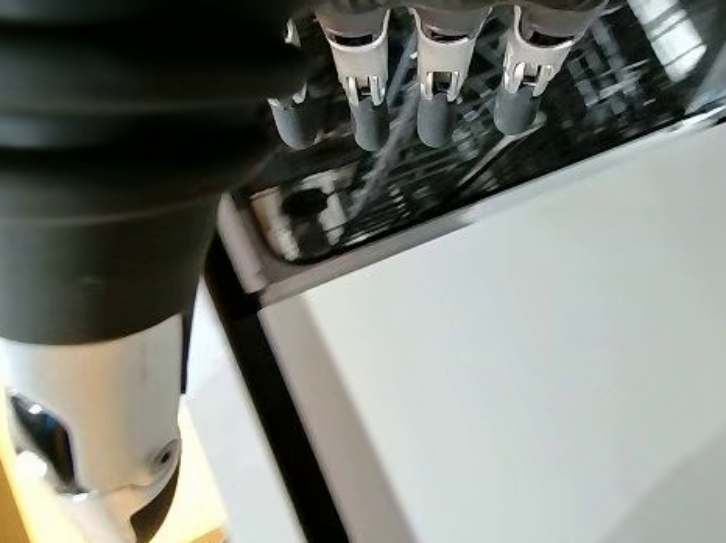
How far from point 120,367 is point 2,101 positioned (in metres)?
0.041

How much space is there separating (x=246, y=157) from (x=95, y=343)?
0.112ft

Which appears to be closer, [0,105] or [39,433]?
[0,105]

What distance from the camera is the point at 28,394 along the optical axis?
74mm

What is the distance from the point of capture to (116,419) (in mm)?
81

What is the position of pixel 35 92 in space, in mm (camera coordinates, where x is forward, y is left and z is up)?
(48, 32, 17)

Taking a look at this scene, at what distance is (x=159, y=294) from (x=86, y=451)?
34 millimetres

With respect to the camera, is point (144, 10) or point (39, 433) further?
point (39, 433)

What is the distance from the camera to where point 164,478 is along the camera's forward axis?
9.7 centimetres

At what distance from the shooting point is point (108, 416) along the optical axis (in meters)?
0.080

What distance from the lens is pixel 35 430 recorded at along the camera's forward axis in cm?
7.8

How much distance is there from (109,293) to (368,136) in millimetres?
144

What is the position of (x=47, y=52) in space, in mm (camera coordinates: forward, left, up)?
(47, 30, 21)

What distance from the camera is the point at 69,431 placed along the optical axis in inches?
3.11

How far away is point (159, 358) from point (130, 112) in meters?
0.041

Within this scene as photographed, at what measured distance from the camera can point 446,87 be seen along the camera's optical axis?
0.173 metres

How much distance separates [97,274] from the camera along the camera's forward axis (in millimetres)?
63

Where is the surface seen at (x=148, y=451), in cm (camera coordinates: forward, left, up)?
(9.0, 3.9, -3.3)

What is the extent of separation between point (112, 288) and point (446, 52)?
0.128 meters

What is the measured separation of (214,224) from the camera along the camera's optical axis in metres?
0.072
